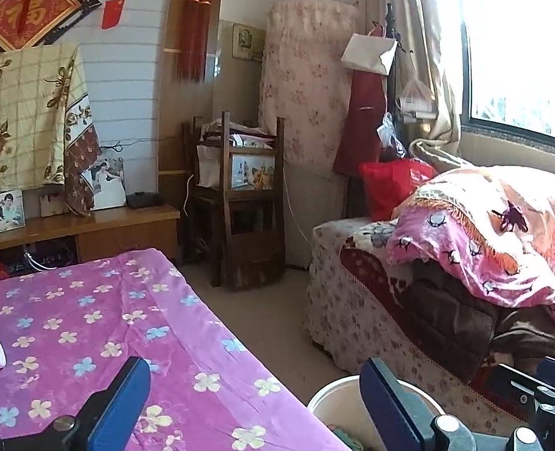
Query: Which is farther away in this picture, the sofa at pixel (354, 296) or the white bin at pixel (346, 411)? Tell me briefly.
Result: I think the sofa.
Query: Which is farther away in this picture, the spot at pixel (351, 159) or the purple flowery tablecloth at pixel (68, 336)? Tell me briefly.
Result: I think the spot at pixel (351, 159).
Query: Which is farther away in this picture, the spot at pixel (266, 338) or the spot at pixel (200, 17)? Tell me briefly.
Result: I think the spot at pixel (200, 17).
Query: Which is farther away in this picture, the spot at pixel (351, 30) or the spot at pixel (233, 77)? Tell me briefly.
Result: I think the spot at pixel (233, 77).
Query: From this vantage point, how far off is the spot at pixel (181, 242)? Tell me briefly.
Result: It's about 6.1 ft away.
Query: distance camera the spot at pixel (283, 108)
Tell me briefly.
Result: That's 5.7 ft.
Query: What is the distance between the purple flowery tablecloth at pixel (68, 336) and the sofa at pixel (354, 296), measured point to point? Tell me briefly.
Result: Around 2.6 ft, point to point.
